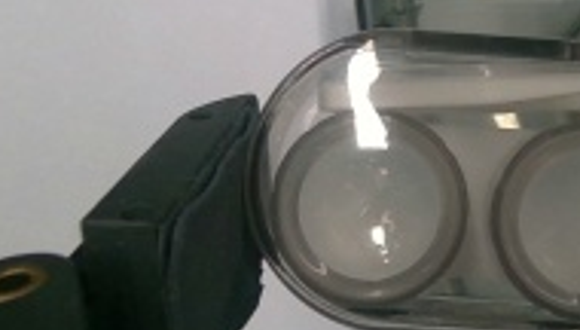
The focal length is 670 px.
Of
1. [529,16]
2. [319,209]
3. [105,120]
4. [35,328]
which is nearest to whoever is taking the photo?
[35,328]

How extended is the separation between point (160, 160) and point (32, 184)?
0.494ft

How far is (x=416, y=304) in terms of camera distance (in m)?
0.084

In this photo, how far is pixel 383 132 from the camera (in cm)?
8.3

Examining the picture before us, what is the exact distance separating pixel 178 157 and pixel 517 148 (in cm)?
4.1

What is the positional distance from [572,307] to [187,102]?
0.552ft

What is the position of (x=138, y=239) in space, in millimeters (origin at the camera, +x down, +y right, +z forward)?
(7, -14, 68)

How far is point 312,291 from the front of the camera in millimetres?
84

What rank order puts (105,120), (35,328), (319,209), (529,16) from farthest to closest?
(105,120) → (529,16) → (319,209) → (35,328)

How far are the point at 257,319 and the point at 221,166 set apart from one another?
135 millimetres

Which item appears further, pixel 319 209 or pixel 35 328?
pixel 319 209

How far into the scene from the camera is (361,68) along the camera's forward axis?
0.085 metres

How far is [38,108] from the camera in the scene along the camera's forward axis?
226 millimetres

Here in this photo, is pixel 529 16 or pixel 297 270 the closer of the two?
pixel 297 270

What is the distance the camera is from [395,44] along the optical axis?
0.085 meters

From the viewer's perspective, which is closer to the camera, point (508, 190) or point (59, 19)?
point (508, 190)

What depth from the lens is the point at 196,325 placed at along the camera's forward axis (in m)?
0.075

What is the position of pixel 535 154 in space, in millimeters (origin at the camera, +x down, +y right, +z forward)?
(-1, 31, 80)

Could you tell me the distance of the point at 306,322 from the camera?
0.207 metres

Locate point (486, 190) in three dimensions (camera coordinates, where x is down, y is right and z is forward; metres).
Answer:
(0.003, 0.025, 0.082)

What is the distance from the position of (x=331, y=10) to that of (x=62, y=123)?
0.097 m

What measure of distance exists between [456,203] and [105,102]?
16.8 centimetres

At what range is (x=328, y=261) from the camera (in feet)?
0.275
